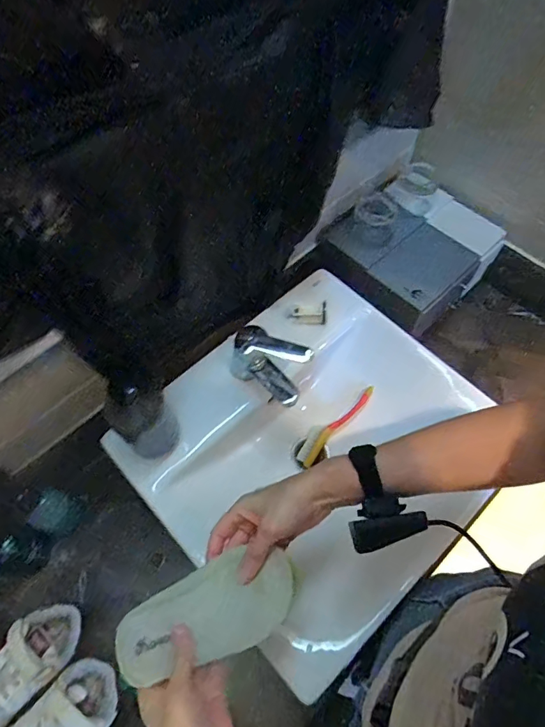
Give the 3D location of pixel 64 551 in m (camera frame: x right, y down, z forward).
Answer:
(-0.299, 0.271, 0.657)

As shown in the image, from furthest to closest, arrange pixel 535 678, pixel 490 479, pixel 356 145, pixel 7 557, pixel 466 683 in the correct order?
pixel 356 145
pixel 7 557
pixel 490 479
pixel 466 683
pixel 535 678

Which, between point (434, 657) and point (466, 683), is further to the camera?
point (434, 657)

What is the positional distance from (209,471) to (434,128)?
0.614m

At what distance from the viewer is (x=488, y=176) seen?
2.537 feet

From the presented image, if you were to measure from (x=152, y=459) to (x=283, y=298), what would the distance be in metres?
0.311

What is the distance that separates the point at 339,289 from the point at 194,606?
50.5cm

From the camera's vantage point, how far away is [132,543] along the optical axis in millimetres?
696

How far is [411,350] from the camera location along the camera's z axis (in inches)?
27.41

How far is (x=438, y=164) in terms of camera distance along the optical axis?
772 millimetres

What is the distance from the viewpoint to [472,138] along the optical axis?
2.248 ft

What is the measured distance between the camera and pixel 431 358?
69.0cm

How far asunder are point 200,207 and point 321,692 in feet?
2.110

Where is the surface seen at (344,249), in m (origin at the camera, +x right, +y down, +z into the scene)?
(0.124, -0.196, 0.784)

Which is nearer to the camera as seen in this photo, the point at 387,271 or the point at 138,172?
the point at 138,172

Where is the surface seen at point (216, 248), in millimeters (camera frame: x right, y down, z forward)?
(-89, -182, 726)

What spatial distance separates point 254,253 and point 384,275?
231mm

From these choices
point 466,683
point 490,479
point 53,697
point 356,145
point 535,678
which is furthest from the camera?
point 356,145

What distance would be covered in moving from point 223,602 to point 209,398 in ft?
1.001

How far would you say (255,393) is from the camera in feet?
2.293

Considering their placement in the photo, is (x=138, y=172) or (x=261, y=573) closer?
(x=261, y=573)

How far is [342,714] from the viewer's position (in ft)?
1.611

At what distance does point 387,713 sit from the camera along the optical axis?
366mm
